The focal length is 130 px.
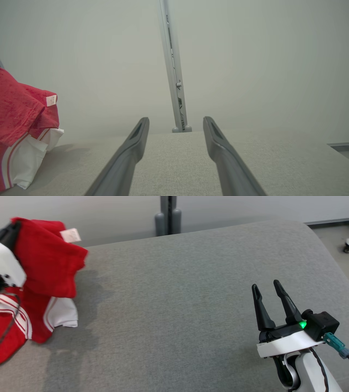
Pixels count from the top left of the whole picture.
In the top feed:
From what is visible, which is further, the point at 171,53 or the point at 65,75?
the point at 65,75

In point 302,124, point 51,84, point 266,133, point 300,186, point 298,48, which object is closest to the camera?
point 300,186

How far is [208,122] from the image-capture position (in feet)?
0.318

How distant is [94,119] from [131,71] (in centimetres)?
38.5

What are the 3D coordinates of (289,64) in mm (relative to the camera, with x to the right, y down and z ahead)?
(508, -199, 582)

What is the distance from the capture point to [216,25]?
57.3 cm

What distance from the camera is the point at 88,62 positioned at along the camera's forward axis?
0.681 m

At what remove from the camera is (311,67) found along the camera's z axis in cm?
57.2

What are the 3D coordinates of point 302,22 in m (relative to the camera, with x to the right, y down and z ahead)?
(0.525, -0.352, 0.520)

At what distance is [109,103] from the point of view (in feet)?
2.463

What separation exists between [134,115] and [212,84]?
0.454 m

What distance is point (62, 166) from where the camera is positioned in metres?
0.358

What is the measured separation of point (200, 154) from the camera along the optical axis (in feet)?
1.086

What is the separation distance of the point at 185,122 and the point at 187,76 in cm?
24.9

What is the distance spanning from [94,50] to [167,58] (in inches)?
14.20

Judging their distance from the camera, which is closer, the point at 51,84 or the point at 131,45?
the point at 131,45

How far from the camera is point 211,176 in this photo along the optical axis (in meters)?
0.262

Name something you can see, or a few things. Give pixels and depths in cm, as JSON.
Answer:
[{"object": "post", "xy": [175, 82], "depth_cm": 68.0}]
